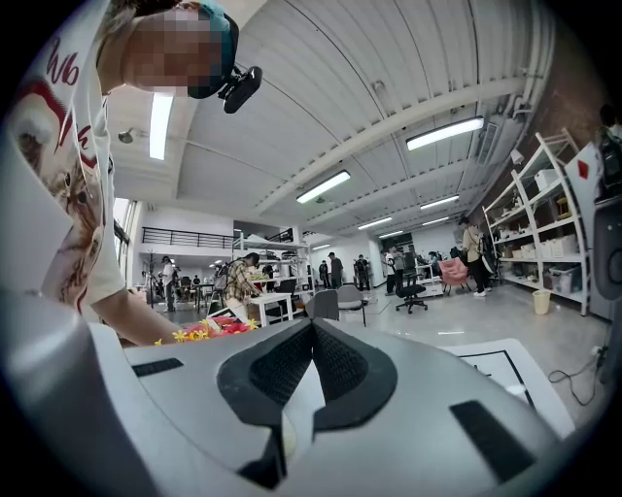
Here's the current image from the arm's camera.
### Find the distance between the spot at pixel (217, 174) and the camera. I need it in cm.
228 centimeters

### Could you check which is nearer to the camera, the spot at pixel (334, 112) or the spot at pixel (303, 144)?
The spot at pixel (334, 112)

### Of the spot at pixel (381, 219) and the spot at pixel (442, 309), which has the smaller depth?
The spot at pixel (442, 309)

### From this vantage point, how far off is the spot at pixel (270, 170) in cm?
251 centimeters

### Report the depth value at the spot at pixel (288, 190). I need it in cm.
294 centimeters

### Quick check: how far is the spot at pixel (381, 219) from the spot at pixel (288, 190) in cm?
337 centimeters

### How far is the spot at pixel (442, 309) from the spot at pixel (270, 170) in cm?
420 centimeters

